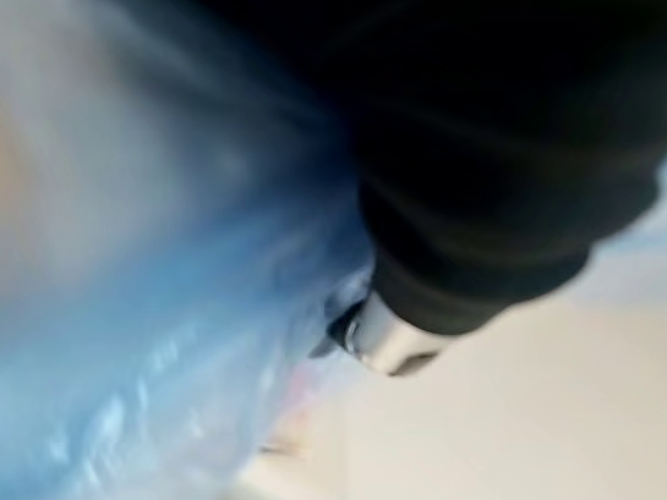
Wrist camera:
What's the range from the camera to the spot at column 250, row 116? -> 4.5 in.
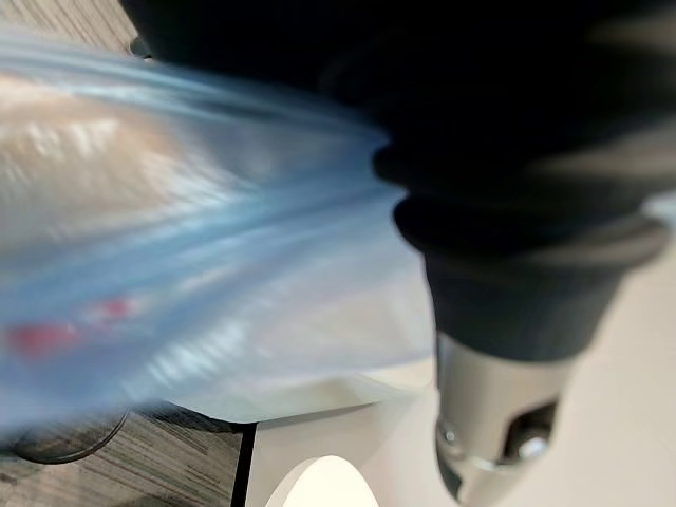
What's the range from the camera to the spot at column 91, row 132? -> 4.8 in.
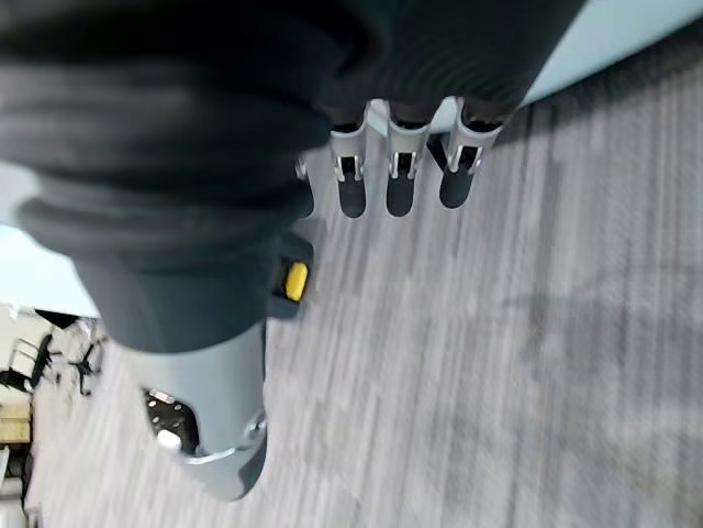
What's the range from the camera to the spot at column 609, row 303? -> 21.4 in.
